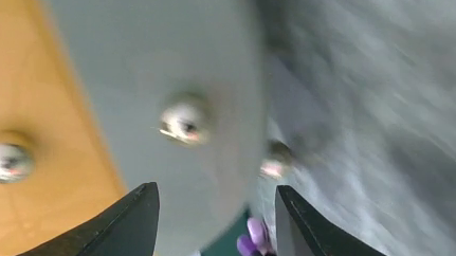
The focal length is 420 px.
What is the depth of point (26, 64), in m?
0.153
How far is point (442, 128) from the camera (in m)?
0.103
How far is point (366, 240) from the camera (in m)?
0.180
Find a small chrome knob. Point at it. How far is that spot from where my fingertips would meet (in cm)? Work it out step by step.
Where the fingertips would meet: pixel (215, 190), depth ≈ 14.9 cm
Small chrome knob: pixel (185, 119), depth ≈ 17.4 cm
Forward = object depth - fingertip depth = 17.4 - 14.9 = 2.5 cm
Right of the fingertips ≈ -1.3 cm
Down from the fingertips ≈ -2.7 cm
Straight-line distance = √(forward² + right² + down²) = √(2.5² + (-1.3)² + (-2.7)²) = 3.9 cm
